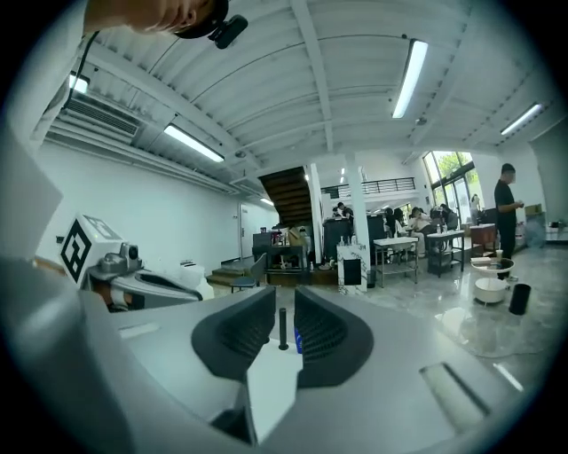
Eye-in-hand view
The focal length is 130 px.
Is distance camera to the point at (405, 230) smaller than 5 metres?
Yes
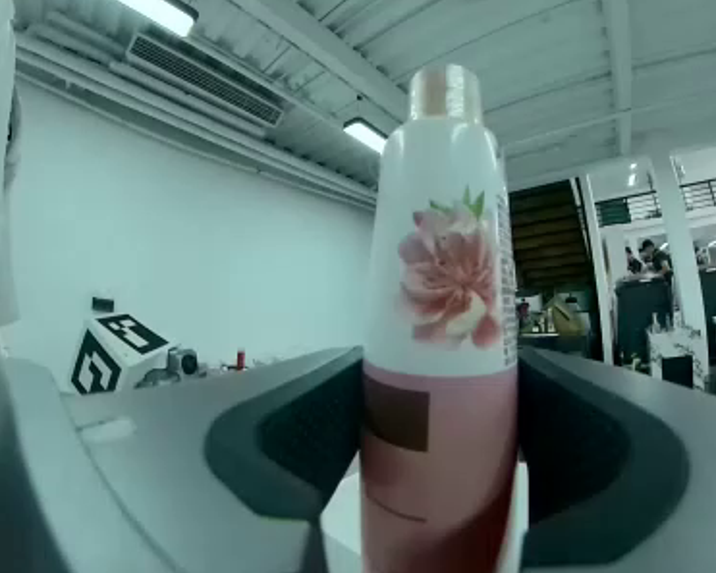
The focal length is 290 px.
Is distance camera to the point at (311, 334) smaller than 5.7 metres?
Yes
